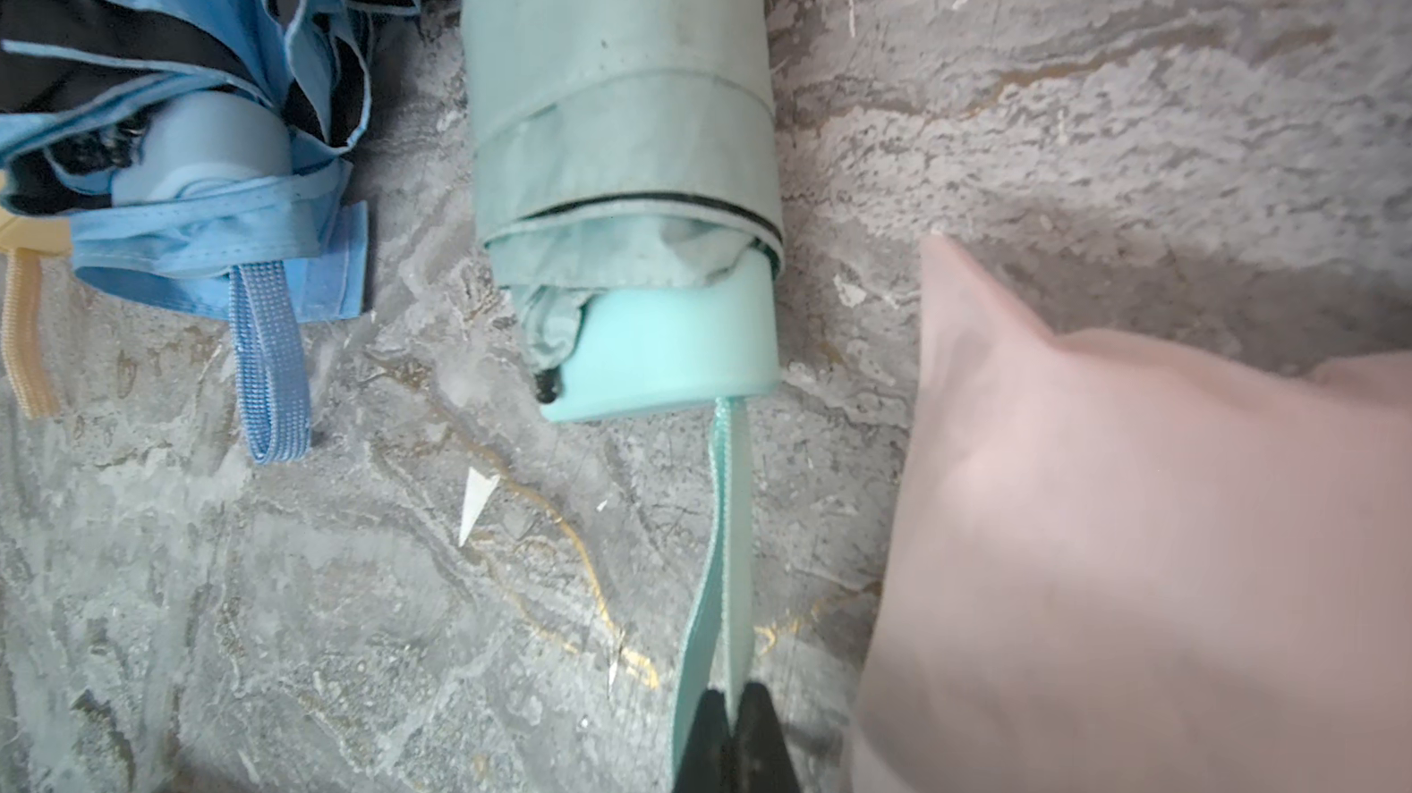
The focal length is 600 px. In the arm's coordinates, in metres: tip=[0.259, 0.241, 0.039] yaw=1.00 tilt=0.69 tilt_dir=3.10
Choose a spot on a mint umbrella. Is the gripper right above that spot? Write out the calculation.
Mint umbrella: pixel (630, 130)
Going straight down, the gripper lands at: (799, 668)
Gap right in the picture ≈ -0.012 m
Gap up in the picture ≈ 0.086 m
Picture right, in the arm's axes = (cos(yaw), sin(yaw)) = (cos(1.00), sin(1.00)) = (0.540, 0.841)
Picture up, in the arm's axes = (-sin(yaw), cos(yaw)) = (-0.841, 0.540)
Move = gap right × picture right + gap up × picture up = -0.012 × (0.540, 0.841) + 0.086 × (-0.841, 0.540) = (-0.079, 0.036) m
Target = tip + move = (0.259, 0.241) + (-0.079, 0.036) = (0.180, 0.277) m
Distance to move = √((-0.079)² + 0.036²) = 0.087 m
Lined up (within 0.02 m)? 0.087 ≥ 0.02, so no
